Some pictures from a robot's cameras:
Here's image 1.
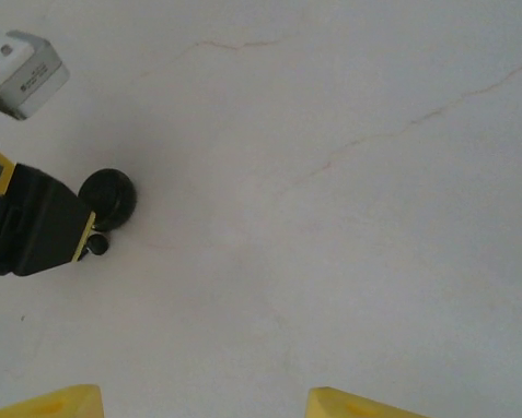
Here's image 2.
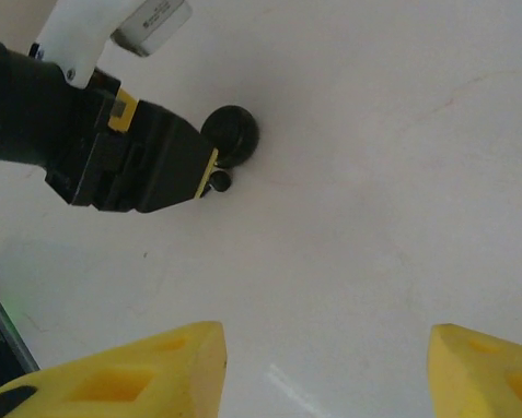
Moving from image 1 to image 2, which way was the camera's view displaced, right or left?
left

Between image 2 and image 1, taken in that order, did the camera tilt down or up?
up

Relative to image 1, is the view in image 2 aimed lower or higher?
lower

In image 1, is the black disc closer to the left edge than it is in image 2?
yes

